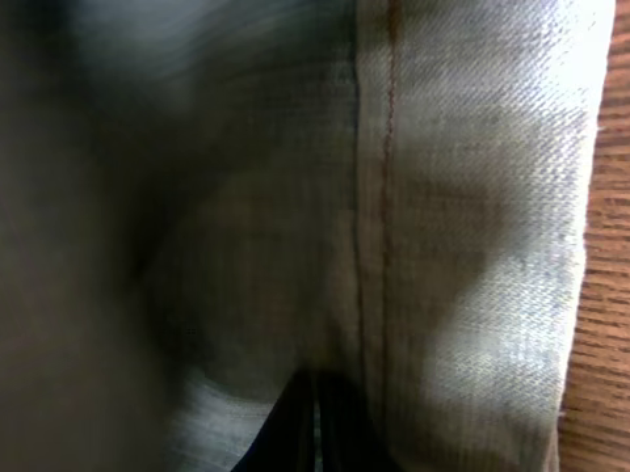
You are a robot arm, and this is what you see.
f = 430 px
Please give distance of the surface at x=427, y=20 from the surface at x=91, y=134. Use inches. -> Best guess: 3.9 inches.
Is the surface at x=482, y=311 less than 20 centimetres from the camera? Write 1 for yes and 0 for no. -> 1
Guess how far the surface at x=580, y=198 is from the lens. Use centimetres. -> Its depth is about 6.4 centimetres.
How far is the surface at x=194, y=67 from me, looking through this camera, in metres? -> It's roughly 0.099 metres from the lens.
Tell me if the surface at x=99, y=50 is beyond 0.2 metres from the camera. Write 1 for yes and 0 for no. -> 0
